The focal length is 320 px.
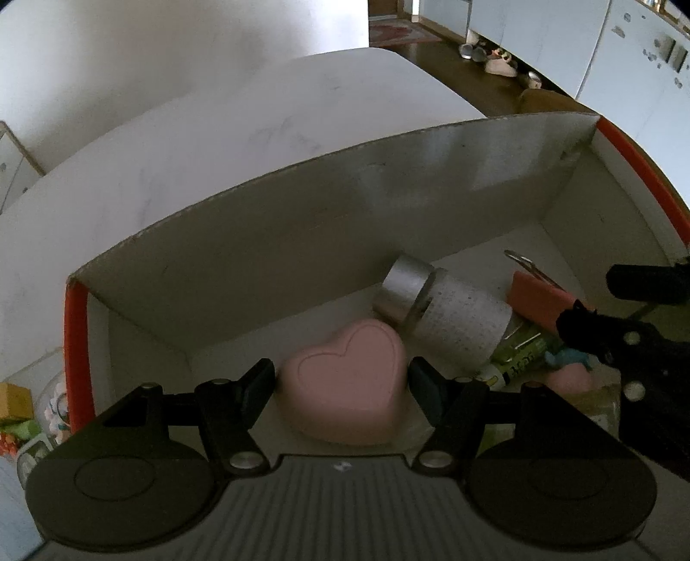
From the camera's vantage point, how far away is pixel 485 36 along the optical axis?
1.451 meters

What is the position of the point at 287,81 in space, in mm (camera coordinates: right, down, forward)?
(-75, -249, 324)

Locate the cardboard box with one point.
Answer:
(302, 207)

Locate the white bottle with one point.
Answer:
(449, 315)

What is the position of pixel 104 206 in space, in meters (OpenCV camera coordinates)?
(-0.276, -0.091, 0.273)

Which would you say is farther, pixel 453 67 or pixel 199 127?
pixel 453 67

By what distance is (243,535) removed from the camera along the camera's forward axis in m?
0.038

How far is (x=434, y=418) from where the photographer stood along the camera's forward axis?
0.322ft

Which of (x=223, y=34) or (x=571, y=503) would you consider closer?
(x=571, y=503)

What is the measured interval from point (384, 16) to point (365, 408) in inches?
107.98

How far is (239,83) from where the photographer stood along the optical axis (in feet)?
1.088

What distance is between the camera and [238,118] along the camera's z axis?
0.299 meters

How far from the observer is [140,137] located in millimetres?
315

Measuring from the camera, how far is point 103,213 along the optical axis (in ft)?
0.882

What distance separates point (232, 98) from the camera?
1.047 feet

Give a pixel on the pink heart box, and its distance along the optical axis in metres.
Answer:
[345,384], 0.116 metres

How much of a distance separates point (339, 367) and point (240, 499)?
2.96 inches

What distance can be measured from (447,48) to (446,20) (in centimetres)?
26.5

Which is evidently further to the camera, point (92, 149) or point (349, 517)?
point (92, 149)

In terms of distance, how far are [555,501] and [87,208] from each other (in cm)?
44.2
